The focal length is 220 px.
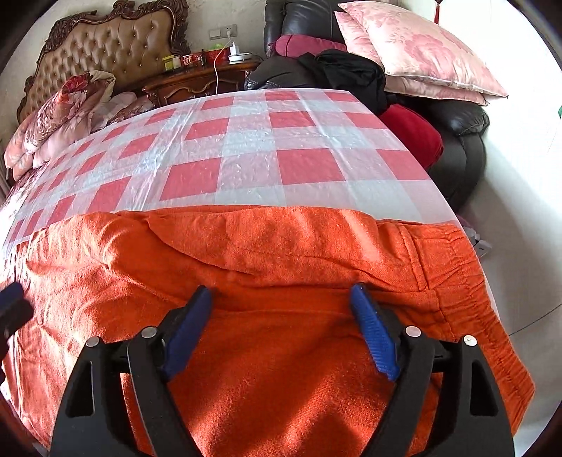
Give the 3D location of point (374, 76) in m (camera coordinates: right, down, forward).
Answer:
(0.263, -0.446, 0.459)

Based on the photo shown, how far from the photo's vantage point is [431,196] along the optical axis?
6.96 inches

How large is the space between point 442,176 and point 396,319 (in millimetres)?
700

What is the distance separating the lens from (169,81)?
2.395 feet

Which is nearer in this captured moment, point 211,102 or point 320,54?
point 211,102

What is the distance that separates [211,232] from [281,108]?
0.259 meters

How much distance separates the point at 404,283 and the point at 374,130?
238 millimetres

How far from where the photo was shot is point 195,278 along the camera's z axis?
11.4cm

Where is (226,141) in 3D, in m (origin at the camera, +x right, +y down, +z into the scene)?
(-0.066, -0.108, 0.232)

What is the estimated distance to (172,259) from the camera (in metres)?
0.118

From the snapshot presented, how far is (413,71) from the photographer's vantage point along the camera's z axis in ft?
1.294

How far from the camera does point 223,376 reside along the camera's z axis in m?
0.084

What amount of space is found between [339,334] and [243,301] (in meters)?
0.053

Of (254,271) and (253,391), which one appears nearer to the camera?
(253,391)

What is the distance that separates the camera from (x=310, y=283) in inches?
4.28

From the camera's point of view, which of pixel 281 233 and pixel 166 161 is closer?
pixel 281 233

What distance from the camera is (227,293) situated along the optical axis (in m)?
0.111

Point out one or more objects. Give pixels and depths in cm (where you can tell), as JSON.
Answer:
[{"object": "wooden nightstand", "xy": [196, 80], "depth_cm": 75.9}, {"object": "elastic waistband", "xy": [474, 280]}, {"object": "floral quilt", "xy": [63, 112]}, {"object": "black leather sofa", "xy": [459, 140]}, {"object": "red cushion", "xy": [410, 137], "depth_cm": 42.5}, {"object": "red-and-white checked cloth", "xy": [245, 147], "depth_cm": 22.1}]
